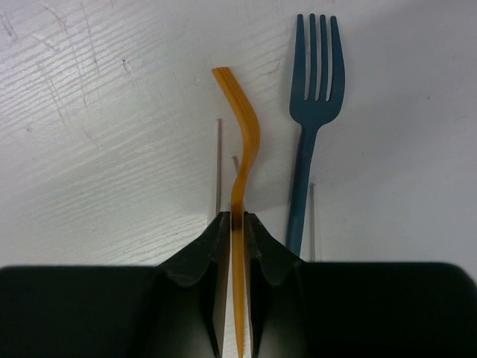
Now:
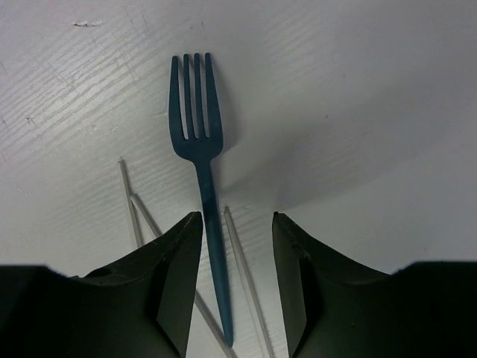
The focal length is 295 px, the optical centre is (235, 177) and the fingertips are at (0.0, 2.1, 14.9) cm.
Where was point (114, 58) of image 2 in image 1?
[236, 7]
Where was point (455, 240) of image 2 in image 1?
out of view
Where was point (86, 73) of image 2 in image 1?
[201, 18]
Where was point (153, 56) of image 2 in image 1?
[277, 11]
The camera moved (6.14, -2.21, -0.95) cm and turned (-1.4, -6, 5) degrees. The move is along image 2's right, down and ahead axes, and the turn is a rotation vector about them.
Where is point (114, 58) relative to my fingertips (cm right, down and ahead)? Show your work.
In image 1: (236, 7)
Lens distortion: small
With the camera's turn undone = (236, 7) rotated by (1.4, 6, -5) degrees = (252, -4)
Disparity in x = 252 - 114 = 138 px
Pixels from centre = 252 - 235 = 17 px
Depth = (focal length * move right - pixels from centre * move ahead) / disparity = (295 * 6.14 - 17 * (-0.95)) / 138 = (1811.3 - (-16.15)) / 138 = 1827.45 / 138 = 13.2 cm
Right of the camera = (x - centre x) * depth / focal length = (114 - 235) * 13.2 / 295 = -5.4 cm
Down from the camera = (y - centre y) * depth / focal length = (58 - 177) * 13.2 / 295 = -5.3 cm
From the fingertips = (right, down, depth) - fingertips = (-5.4, -5.3, 13.2) - (0.0, 2.1, 14.9) = (-5.4, -7.4, -1.7) cm
Between the fingers? no
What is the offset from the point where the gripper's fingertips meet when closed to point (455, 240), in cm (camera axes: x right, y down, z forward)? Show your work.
In image 1: out of view, so can't triangulate
Depth ≈ 16.2 cm
Right of the camera = (x - centre x) * depth / focal length = (455 - 235) * 16.2 / 295 = 12.1 cm
Down from the camera = (y - centre y) * depth / focal length = (240 - 177) * 16.2 / 295 = 3.5 cm
From the fingertips = (right, down, depth) - fingertips = (12.1, 3.5, 16.2) - (0.0, 2.1, 14.9) = (12.1, 1.4, 1.3) cm
Between the fingers? no
